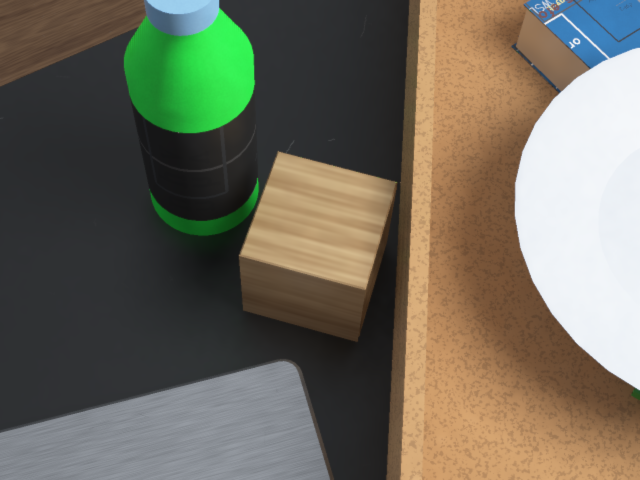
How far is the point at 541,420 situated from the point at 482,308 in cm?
6.2

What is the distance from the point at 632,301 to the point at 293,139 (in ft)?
0.649

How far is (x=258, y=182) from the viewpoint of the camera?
0.558 metres

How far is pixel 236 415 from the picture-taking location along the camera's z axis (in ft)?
1.585

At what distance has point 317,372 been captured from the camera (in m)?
0.507

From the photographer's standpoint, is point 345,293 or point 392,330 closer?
point 345,293

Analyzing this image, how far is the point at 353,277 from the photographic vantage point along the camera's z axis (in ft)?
1.532

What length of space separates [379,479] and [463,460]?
0.130ft

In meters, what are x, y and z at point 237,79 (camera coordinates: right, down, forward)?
(-0.035, -0.069, 0.451)

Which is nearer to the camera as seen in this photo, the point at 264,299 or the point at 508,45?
the point at 264,299

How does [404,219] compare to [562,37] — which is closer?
[404,219]

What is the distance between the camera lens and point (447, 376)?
505mm

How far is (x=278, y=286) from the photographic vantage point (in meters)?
0.487

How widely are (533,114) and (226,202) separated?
0.182 meters

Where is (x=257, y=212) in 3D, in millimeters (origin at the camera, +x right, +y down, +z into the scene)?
(-29, -13, 482)

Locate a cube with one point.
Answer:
[316,245]

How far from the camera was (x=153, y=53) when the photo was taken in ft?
1.434

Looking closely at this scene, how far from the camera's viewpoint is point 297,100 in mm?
585
